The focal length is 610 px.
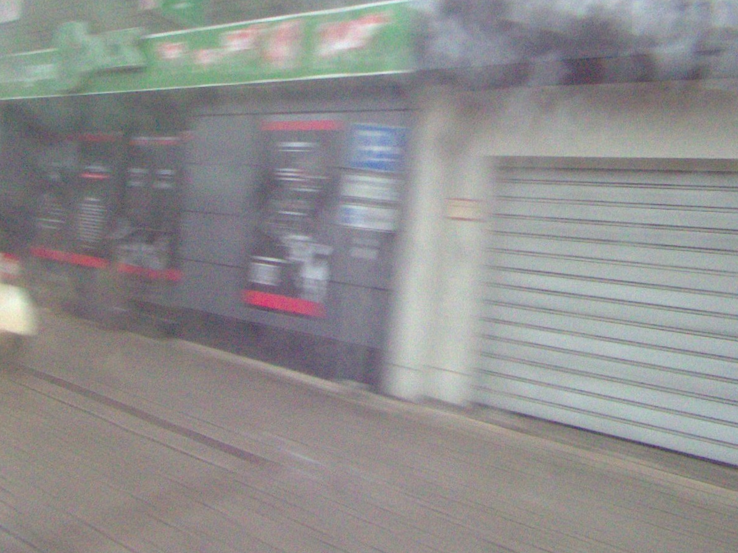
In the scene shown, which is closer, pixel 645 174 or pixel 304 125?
pixel 645 174

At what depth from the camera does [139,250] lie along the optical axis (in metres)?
9.23

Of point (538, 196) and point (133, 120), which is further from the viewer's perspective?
point (133, 120)

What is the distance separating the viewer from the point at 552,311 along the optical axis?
570 centimetres

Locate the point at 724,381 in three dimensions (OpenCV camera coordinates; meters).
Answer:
(2.91, 0.83, 4.92)

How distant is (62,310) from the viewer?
27.7ft

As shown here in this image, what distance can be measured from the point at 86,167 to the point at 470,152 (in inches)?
266

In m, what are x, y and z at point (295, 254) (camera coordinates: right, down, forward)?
(-0.78, -0.22, 6.59)

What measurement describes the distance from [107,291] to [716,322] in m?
7.74

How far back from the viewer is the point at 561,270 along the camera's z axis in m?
5.64

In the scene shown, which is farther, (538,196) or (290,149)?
(290,149)

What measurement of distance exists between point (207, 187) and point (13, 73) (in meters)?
4.31

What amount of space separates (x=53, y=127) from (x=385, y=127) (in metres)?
7.49

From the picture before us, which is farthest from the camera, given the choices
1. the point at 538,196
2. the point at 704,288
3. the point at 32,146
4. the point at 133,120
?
the point at 32,146

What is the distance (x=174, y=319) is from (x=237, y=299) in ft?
3.44

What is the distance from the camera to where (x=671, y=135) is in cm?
492

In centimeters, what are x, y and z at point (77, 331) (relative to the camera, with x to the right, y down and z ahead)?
(-353, 64, 750)

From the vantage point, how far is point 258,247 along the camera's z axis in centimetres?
694

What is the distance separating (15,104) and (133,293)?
368 cm

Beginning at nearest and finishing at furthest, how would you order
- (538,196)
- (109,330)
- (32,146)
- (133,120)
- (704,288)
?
(704,288) → (538,196) → (109,330) → (133,120) → (32,146)

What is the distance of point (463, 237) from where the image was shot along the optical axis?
5.92 metres

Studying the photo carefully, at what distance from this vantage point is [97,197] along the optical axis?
9.66 meters

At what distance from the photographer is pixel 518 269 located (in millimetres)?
5897
